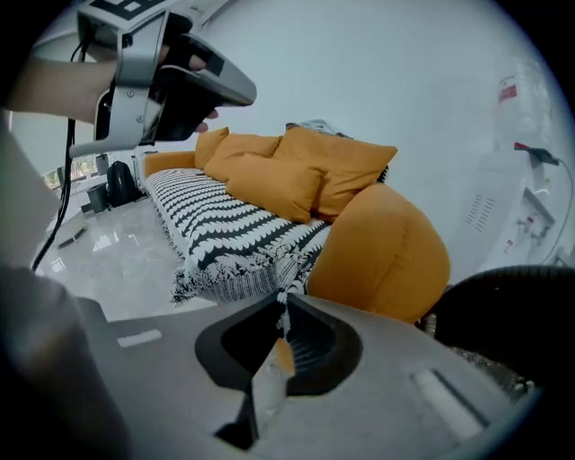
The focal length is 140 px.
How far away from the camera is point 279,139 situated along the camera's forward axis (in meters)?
0.614

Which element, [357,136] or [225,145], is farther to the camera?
[225,145]

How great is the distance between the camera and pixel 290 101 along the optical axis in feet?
1.998

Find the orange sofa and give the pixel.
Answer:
(382, 252)

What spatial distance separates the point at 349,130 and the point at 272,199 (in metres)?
0.514

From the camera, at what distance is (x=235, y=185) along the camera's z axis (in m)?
0.447

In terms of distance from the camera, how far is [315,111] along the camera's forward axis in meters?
0.567

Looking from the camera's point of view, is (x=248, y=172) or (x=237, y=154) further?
(x=237, y=154)

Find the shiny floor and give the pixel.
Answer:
(118, 261)

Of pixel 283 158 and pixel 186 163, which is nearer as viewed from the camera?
pixel 283 158

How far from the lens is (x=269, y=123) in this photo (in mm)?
731

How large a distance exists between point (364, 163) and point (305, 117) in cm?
46.4

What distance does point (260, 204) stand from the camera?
15.85 inches

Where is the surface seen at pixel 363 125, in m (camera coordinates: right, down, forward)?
(0.339, -0.460, 0.476)

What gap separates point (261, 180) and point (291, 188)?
0.102 meters

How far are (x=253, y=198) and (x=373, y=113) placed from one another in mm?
629

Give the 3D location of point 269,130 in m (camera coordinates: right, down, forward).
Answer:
(-0.117, -0.618, 0.753)

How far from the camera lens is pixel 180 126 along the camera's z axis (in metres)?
0.104

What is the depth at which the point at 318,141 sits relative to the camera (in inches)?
19.11
